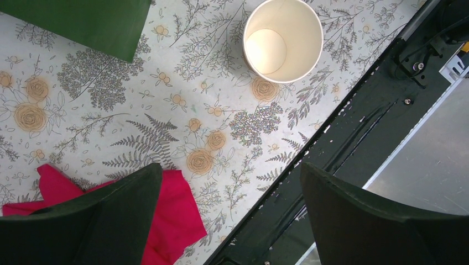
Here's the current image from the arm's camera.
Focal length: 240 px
### How deep is the cup at pixel (x=282, y=37) relative to the fingertips, in the gripper's pointing direction?
~9.2 inches.

### can u tell if the cup at pixel (x=282, y=37) is left or right of gripper
Right.

